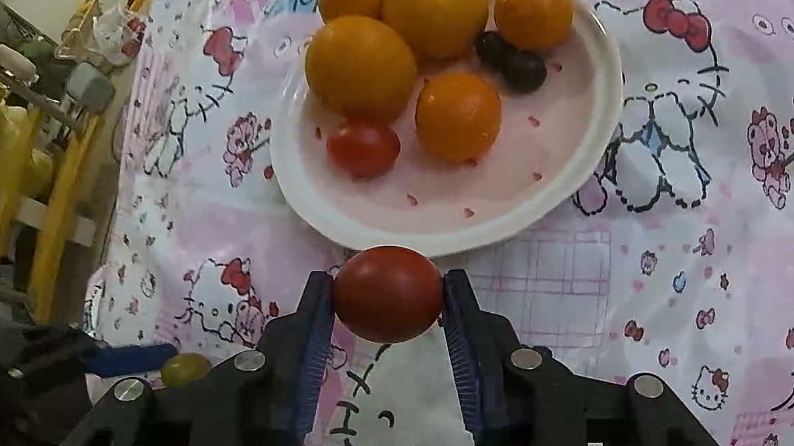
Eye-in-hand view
In camera terms, the target is the white plate seen at x=580, y=174: what left/right, up/down and forward/back move should the small red tomato seen at x=364, y=150 make to get there?
Answer:
9.2 centimetres right, then 1.3 centimetres down, then 5.5 centimetres back
Robot gripper fingers open to 5.9 centimetres: is the small red tomato seen at x=364, y=150 too wide to fit between them?
Answer:
No
